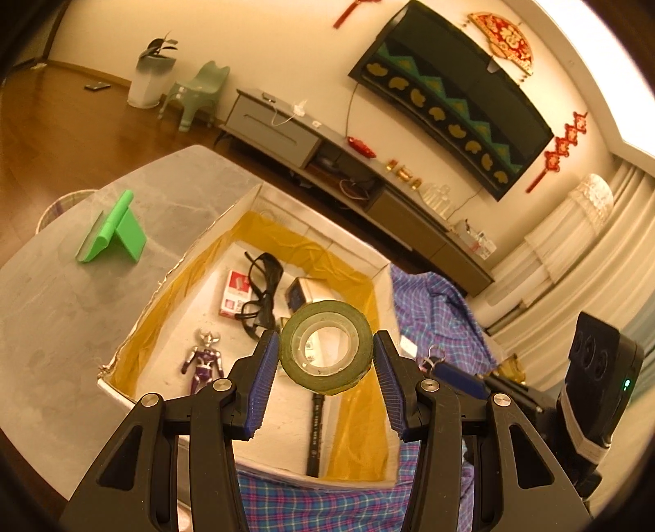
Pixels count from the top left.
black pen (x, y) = (x=315, y=426)
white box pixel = (x=200, y=244)
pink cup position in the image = no pink cup in view
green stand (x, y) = (x=114, y=228)
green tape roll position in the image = (x=328, y=378)
